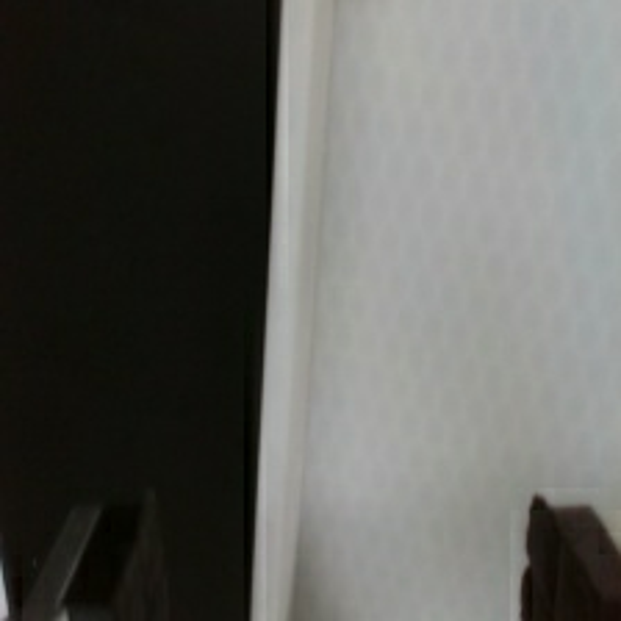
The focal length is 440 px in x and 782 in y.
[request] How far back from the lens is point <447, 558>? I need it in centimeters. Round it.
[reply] Around 13 cm.
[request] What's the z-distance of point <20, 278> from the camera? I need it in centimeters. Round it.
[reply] Around 14 cm.
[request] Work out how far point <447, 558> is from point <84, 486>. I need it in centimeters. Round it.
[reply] Around 12 cm.
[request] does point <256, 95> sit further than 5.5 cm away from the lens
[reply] Yes.
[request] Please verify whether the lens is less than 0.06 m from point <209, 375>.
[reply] No.
